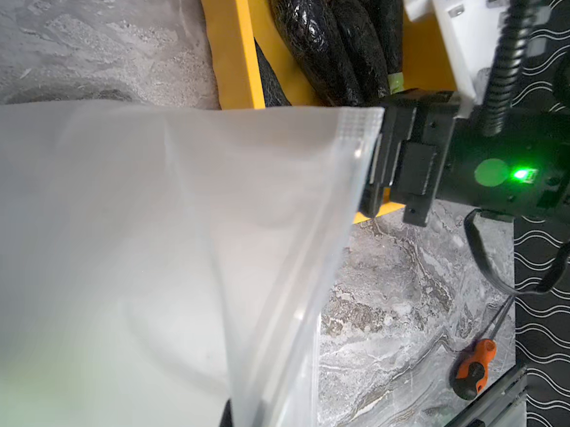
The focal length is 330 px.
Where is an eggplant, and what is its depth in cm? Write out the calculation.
Location: (307, 26)
Edge pixels: (289, 50), (337, 29)
Apparent size = √((337 - 289)² + (50 - 29)²) = 52 px
True size ≈ 4.0 cm
Distance from the camera = focal length × true size / apparent size = 330 × 4.0 / 52 = 25.4 cm
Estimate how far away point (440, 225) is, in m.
0.44
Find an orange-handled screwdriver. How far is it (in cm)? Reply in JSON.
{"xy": [468, 382], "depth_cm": 44.7}
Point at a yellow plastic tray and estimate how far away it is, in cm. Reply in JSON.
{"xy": [235, 0], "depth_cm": 19.2}
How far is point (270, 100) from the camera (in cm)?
24.5
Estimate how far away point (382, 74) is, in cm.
29.8
